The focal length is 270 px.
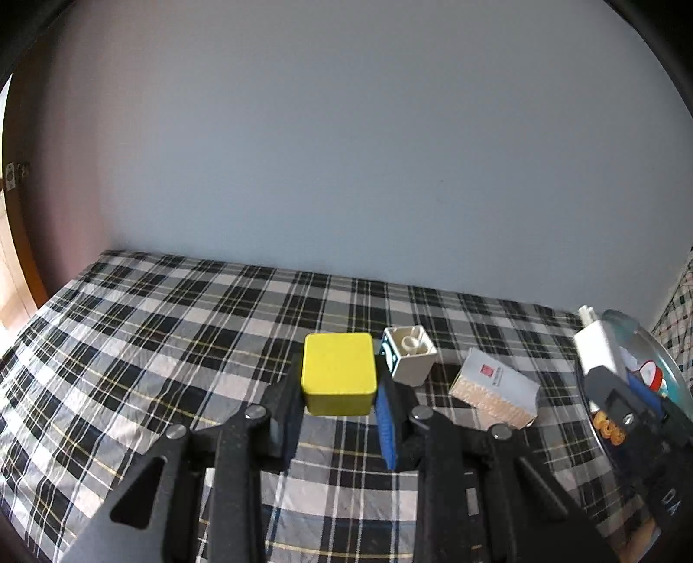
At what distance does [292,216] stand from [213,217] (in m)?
0.107

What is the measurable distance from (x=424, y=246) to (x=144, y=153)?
1.326 ft

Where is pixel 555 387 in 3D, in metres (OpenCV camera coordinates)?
(0.228, 0.096, 0.198)

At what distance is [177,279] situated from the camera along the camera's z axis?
0.286 meters

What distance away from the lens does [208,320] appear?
23.5cm

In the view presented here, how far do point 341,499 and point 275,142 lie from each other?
1.075 feet

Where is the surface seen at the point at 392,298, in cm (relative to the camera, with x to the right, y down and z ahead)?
(6.1, 0.3, 30.0)

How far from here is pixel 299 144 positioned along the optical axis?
10.07 inches

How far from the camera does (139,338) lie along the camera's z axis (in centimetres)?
19.8

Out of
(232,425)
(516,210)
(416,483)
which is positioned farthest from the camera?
(516,210)

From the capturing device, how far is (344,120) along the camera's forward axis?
9.36 inches

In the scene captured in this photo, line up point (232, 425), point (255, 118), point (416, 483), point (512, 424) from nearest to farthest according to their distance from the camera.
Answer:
point (232, 425)
point (416, 483)
point (512, 424)
point (255, 118)

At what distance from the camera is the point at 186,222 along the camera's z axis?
0.310m

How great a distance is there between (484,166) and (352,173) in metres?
0.155

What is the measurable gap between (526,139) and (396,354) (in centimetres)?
29.4

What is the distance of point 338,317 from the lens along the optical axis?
0.264 meters

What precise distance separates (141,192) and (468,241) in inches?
18.04

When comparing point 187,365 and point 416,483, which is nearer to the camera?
point 416,483

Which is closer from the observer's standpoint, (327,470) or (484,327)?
(327,470)

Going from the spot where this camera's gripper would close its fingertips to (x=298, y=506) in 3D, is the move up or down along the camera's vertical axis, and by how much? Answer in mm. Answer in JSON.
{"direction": "down", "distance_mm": 85}

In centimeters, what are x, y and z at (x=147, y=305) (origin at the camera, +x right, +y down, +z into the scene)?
(-21.1, 1.0, 23.9)

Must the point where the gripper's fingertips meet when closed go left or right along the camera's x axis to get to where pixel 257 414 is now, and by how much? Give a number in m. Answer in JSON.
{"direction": "left", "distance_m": 0.026}

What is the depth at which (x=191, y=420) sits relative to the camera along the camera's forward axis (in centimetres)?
14.9

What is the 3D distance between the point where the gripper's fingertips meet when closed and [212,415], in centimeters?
10.3

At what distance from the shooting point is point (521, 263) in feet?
0.987

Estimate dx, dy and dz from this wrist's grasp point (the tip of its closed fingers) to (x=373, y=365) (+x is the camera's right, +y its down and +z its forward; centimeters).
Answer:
(1.4, -0.8, -3.0)

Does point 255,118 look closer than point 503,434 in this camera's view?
No
